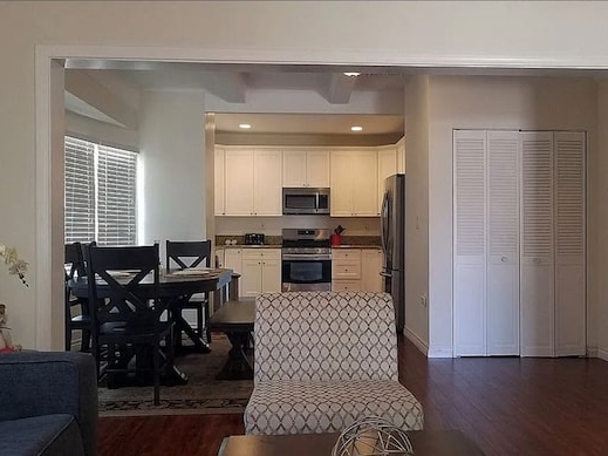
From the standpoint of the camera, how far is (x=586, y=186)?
4844 mm

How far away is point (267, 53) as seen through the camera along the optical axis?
2.85m

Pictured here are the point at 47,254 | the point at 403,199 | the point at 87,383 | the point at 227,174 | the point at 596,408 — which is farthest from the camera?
the point at 227,174

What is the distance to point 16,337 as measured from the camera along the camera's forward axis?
2.78 meters

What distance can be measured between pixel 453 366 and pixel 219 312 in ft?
6.52

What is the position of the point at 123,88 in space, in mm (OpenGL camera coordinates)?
(-1865, 1444, -5745)

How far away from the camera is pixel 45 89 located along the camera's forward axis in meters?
2.78

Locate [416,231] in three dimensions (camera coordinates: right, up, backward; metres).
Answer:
(1.10, -0.03, -5.33)

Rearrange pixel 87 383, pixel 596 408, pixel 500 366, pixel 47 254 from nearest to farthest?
1. pixel 87 383
2. pixel 47 254
3. pixel 596 408
4. pixel 500 366

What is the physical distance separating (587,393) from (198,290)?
2818 millimetres

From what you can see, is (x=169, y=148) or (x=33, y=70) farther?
(x=169, y=148)

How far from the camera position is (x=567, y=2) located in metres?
2.89

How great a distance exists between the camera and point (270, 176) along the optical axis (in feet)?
27.8

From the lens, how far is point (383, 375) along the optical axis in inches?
103

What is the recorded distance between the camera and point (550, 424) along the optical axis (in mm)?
3165

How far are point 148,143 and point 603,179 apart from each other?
4679 millimetres

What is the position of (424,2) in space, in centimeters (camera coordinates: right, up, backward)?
(64, 119, -288)

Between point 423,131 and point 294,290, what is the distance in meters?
3.80

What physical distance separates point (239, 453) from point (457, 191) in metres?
3.69

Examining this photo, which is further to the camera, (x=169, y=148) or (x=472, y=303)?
(x=169, y=148)

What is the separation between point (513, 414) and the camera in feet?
11.0

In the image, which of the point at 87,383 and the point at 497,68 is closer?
the point at 87,383

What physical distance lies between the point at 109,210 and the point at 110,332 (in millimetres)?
2544
